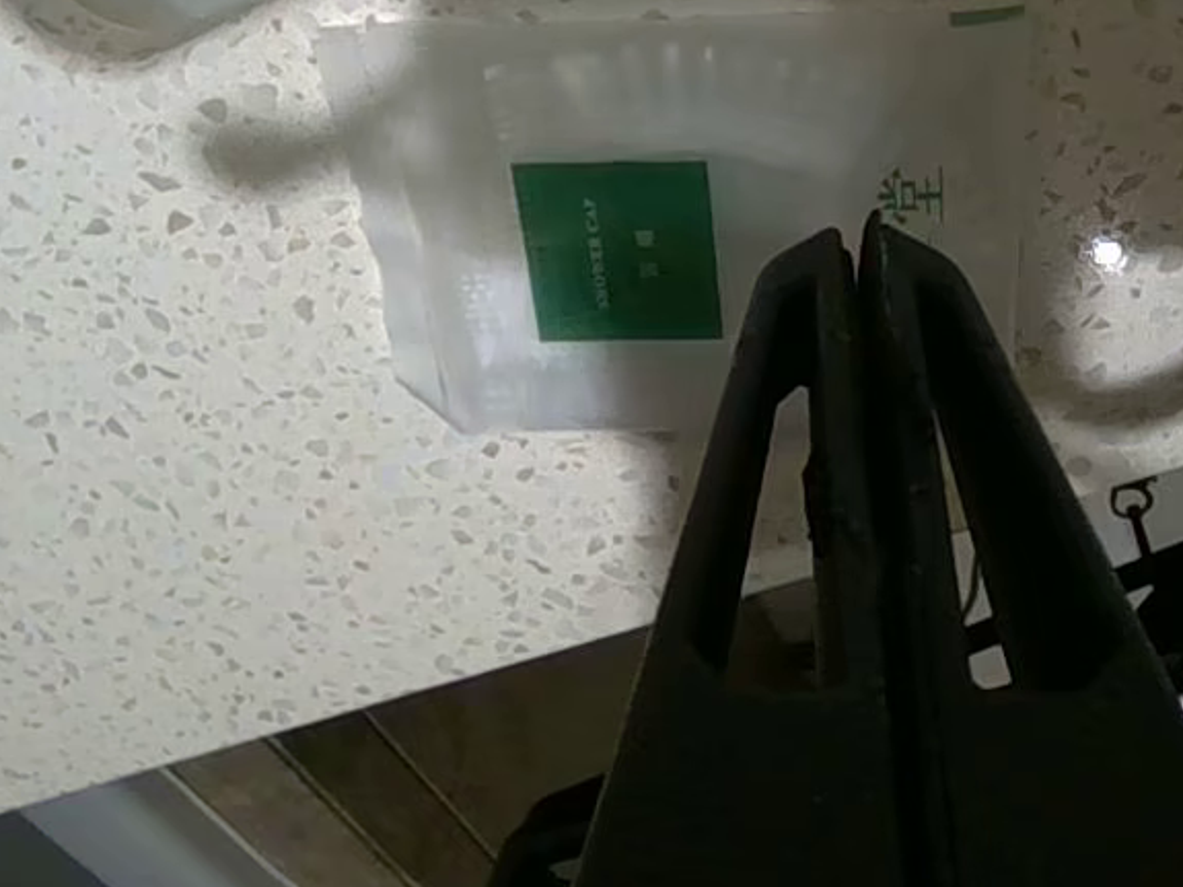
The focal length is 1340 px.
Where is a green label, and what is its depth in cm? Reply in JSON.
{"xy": [622, 247], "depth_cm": 19.5}
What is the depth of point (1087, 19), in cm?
18.1
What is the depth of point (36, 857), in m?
0.684
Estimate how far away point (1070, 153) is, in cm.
19.2
